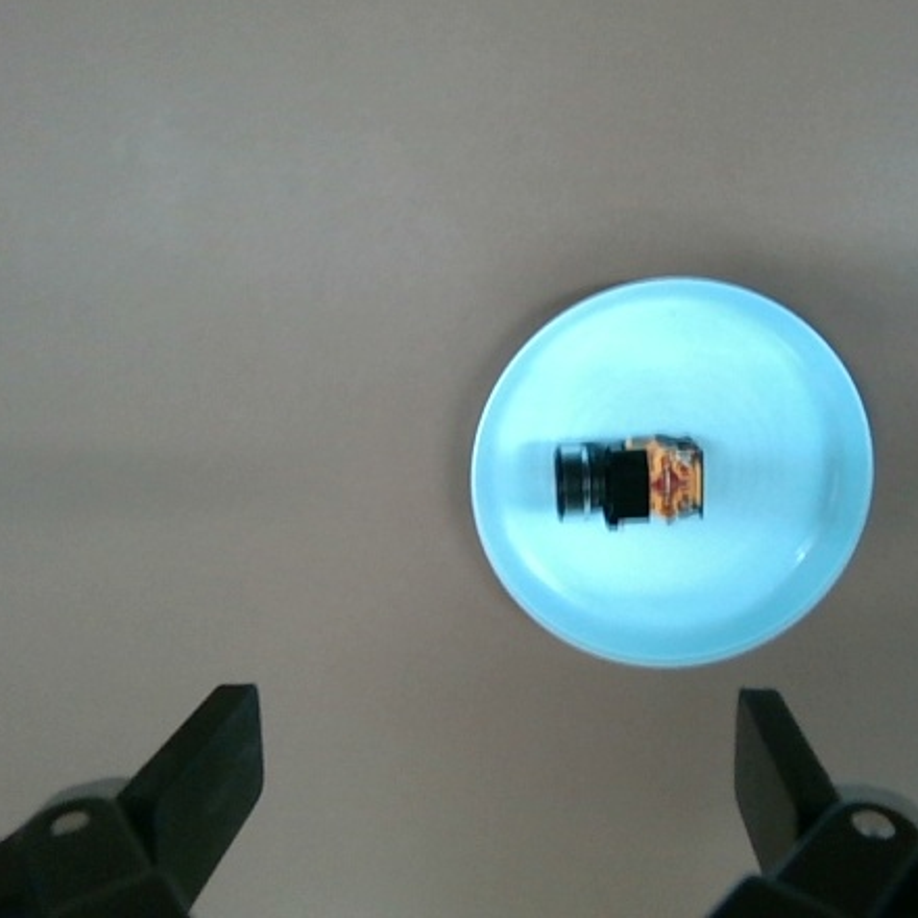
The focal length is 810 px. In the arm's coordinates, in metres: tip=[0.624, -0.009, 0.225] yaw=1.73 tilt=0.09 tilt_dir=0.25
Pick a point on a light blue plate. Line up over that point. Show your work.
Light blue plate: pixel (702, 359)
Where the gripper would land: (523, 472)
Gap right in the picture ~ 0.084 m
Gap up in the picture ~ 0.052 m
Picture right, in the arm's axes = (cos(yaw), sin(yaw)) = (cos(1.73), sin(1.73)) = (-0.159, 0.987)
Picture up, in the arm's axes = (-sin(yaw), cos(yaw)) = (-0.987, -0.159)
Move = gap right * picture right + gap up * picture up = 0.084 * (-0.159, 0.987) + 0.052 * (-0.987, -0.159) = (-0.065, 0.075) m
Goal = tip + move = (0.624, -0.009) + (-0.065, 0.075) = (0.559, 0.066) m
Distance to move = sqrt((-0.065)**2 + 0.075**2) = 0.099 m
Already lined up (within 0.02 m)? 0.099 >= 0.02, so no
